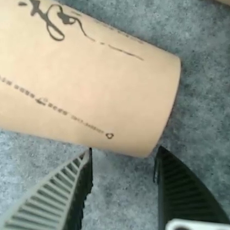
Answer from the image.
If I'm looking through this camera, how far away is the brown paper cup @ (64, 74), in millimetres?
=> 94 millimetres
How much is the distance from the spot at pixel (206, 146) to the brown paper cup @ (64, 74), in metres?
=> 0.098 metres
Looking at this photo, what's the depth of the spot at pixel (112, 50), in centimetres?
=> 9.8 centimetres
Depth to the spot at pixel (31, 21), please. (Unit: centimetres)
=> 9.3 centimetres
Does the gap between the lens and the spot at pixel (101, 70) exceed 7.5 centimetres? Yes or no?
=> Yes
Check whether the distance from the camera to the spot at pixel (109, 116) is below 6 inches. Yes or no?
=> Yes
